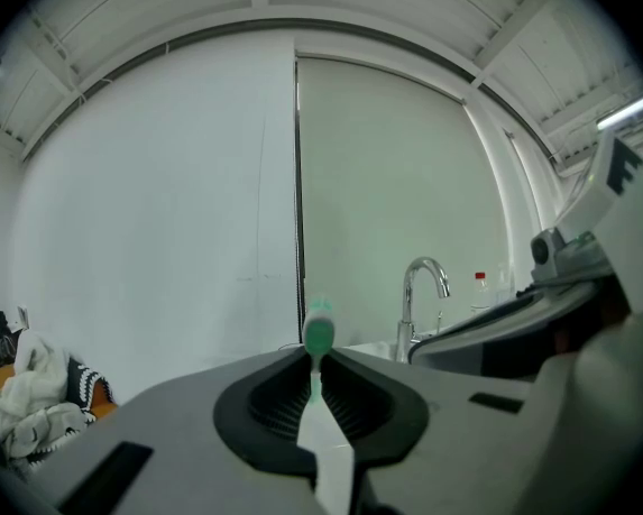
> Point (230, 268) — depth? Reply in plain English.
Roughly 38 centimetres from the viewpoint.
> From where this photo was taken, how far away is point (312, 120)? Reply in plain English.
Close to 68 centimetres.
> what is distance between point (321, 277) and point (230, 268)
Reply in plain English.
30 centimetres
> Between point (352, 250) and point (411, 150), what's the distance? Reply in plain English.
About 67 centimetres.
